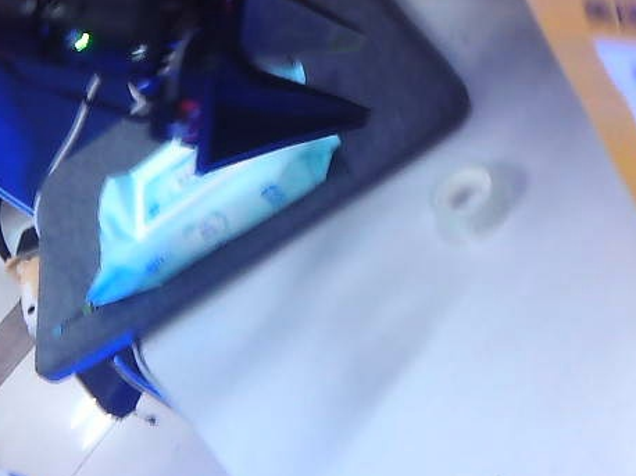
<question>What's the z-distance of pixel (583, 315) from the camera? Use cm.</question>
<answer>32.9cm</answer>
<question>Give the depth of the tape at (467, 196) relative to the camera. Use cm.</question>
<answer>41.3cm</answer>
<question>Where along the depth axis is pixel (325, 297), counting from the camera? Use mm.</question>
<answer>434mm</answer>
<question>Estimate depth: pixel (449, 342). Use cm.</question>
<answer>36.3cm</answer>
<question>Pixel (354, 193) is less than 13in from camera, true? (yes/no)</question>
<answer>No</answer>
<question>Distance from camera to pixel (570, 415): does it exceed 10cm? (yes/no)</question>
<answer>Yes</answer>
